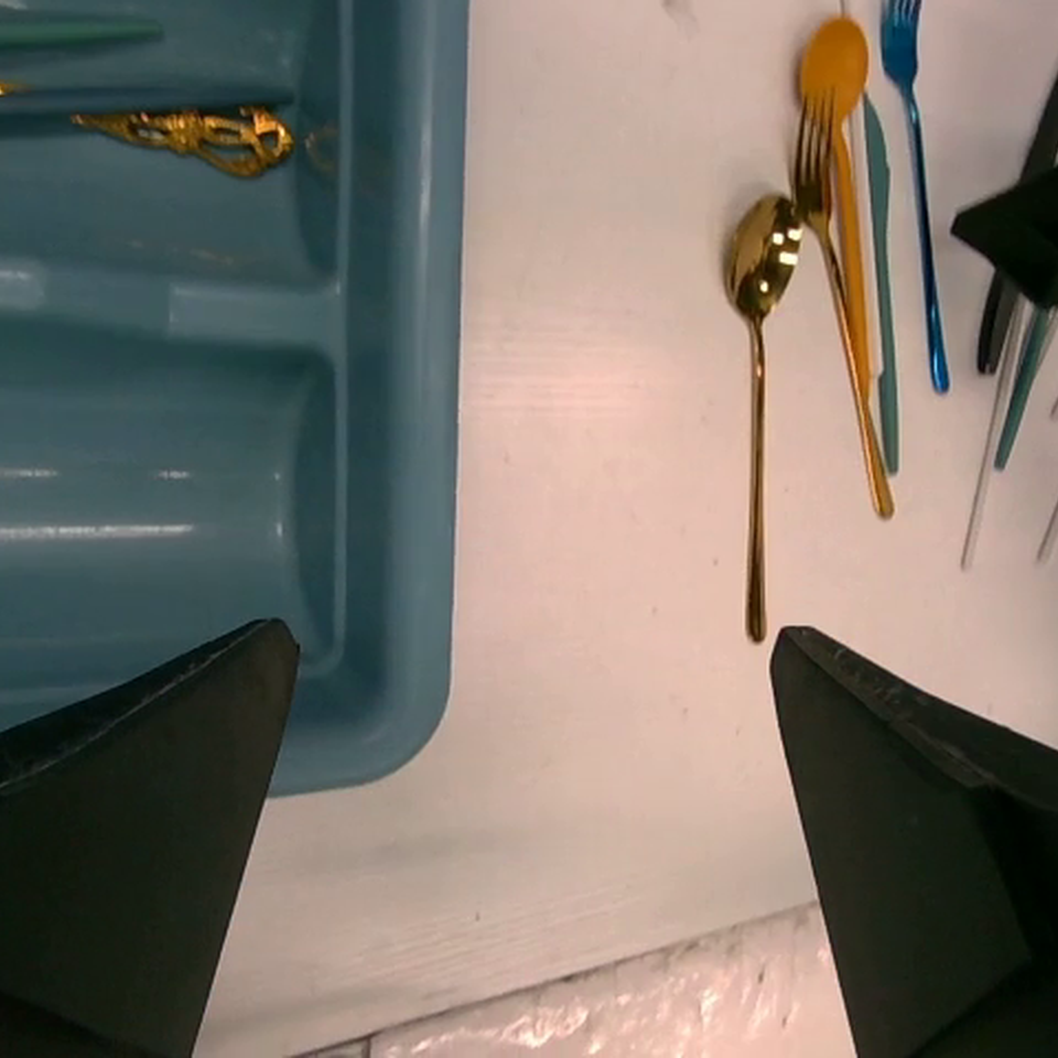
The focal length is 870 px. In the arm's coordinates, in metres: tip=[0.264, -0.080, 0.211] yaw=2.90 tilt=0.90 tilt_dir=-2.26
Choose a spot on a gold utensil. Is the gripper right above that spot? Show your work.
Gold utensil: pixel (765, 243)
Spot straight below the gripper: (332, 557)
Offset right in the image ≈ 0.195 m
Offset up in the image ≈ 0.126 m
Image right, in the arm's axes = (cos(yaw), sin(yaw)) = (cos(2.90), sin(2.90)) = (-0.971, 0.239)
Image up, in the arm's axes = (-sin(yaw), cos(yaw)) = (-0.239, -0.971)
Move = offset right × image right + offset up × image up = 0.195 × (-0.971, 0.239) + 0.126 × (-0.239, -0.971) = (-0.219, -0.076) m
Target = tip + move = (0.264, -0.080) + (-0.219, -0.076) = (0.045, -0.156) m
Length of the move = √((-0.219)² + (-0.076)²) = 0.232 m
Lined up (within 0.02 m)? 0.232 ≥ 0.02, so no
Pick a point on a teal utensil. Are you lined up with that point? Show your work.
Teal utensil: pixel (878, 170)
Spot straight below the gripper: (332, 557)
Offset right in the image ≈ 0.281 m
Offset up in the image ≈ 0.176 m
Image right, in the arm's axes = (cos(yaw), sin(yaw)) = (cos(2.90), sin(2.90)) = (-0.971, 0.239)
Image up, in the arm's axes = (-sin(yaw), cos(yaw)) = (-0.239, -0.971)
Move = offset right × image right + offset up × image up = 0.281 × (-0.971, 0.239) + 0.176 × (-0.239, -0.971) = (-0.315, -0.104) m
Target = tip + move = (0.264, -0.080) + (-0.315, -0.104) = (-0.051, -0.184) m
Length of the move = √((-0.315)² + (-0.104)²) = 0.332 m
Lined up (within 0.02 m)? 0.332 ≥ 0.02, so no
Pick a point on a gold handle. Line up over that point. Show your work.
Gold handle: pixel (884, 505)
Spot straight below the gripper: (332, 557)
Offset right in the image ≈ 0.301 m
Offset up in the image ≈ 0.009 m
Image right, in the arm's axes = (cos(yaw), sin(yaw)) = (cos(2.90), sin(2.90)) = (-0.971, 0.239)
Image up, in the arm's axes = (-sin(yaw), cos(yaw)) = (-0.239, -0.971)
Move = offset right × image right + offset up × image up = 0.301 × (-0.971, 0.239) + 0.009 × (-0.239, -0.971) = (-0.294, 0.063) m
Target = tip + move = (0.264, -0.080) + (-0.294, 0.063) = (-0.030, -0.017) m
Length of the move = √((-0.294)² + 0.063²) = 0.301 m
Lined up before the move (within 0.02 m)? 0.301 ≥ 0.02, so no
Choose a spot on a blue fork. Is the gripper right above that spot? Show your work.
Blue fork: pixel (904, 45)
Spot straight below the gripper: (332, 557)
Offset right in the image ≈ 0.293 m
Offset up in the image ≈ 0.238 m
Image right, in the arm's axes = (cos(yaw), sin(yaw)) = (cos(2.90), sin(2.90)) = (-0.971, 0.239)
Image up, in the arm's axes = (-sin(yaw), cos(yaw)) = (-0.239, -0.971)
Move = offset right × image right + offset up × image up = 0.293 × (-0.971, 0.239) + 0.238 × (-0.239, -0.971) = (-0.341, -0.161) m
Target = tip + move = (0.264, -0.080) + (-0.341, -0.161) = (-0.077, -0.241) m
Length of the move = √((-0.341)² + (-0.161)²) = 0.377 m
Lined up (within 0.02 m)? 0.377 ≥ 0.02, so no
